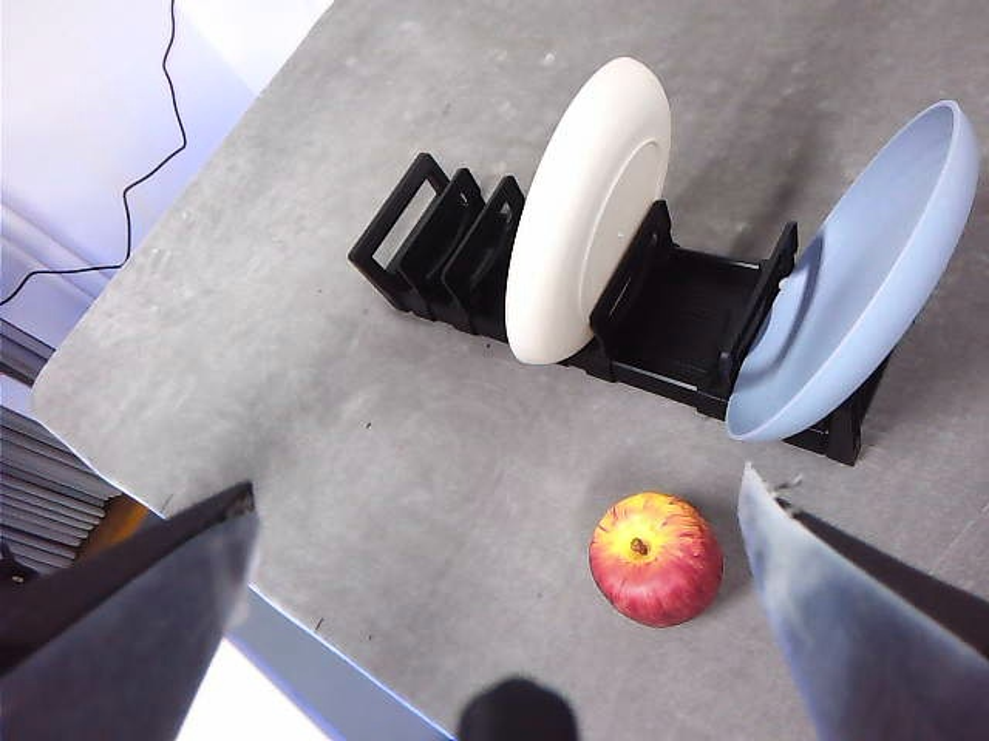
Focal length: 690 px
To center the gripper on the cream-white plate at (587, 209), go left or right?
right
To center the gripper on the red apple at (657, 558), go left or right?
right
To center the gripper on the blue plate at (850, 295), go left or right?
right
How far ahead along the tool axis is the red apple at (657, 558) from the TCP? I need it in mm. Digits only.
197
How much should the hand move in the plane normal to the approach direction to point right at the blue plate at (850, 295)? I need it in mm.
right: 202 and down: 36
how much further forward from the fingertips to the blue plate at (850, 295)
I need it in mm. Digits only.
281
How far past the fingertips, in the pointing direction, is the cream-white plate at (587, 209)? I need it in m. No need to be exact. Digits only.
0.26
